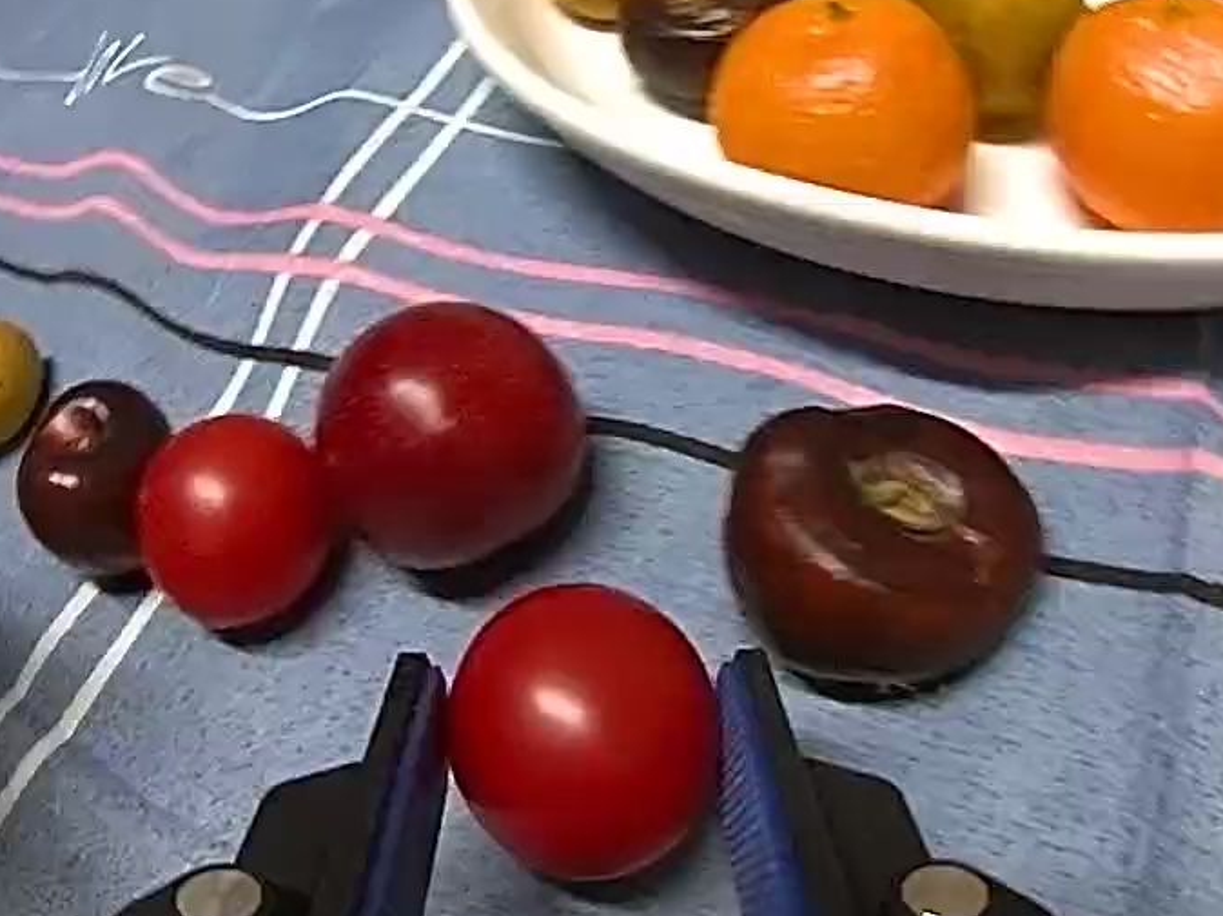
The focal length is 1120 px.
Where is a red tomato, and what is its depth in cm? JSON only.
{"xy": [583, 733], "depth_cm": 11.0}
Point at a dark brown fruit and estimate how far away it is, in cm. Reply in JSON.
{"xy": [882, 543], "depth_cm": 13.2}
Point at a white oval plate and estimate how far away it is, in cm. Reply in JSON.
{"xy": [964, 269], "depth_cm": 15.1}
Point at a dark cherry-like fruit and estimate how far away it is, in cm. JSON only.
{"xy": [91, 477], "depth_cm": 16.3}
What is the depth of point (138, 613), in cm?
17.3
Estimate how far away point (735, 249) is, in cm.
20.2
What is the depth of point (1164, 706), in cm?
12.5
